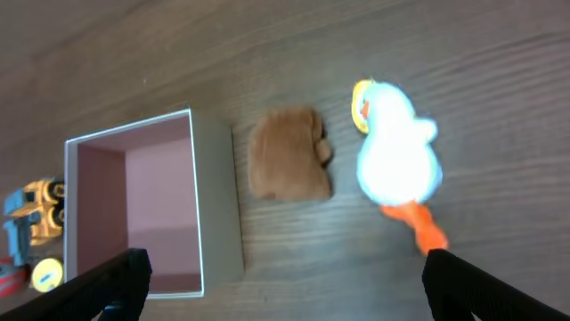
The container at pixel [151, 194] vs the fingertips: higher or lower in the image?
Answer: higher
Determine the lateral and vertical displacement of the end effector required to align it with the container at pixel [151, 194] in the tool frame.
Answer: 19.2 cm to the left, then 15.0 cm down
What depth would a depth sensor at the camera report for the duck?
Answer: 25.9 cm
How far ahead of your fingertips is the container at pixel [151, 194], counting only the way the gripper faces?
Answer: 28.8 cm
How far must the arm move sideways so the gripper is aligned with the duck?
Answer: 10.3 cm to the right
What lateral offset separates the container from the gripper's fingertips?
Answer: 19.2 cm to the left
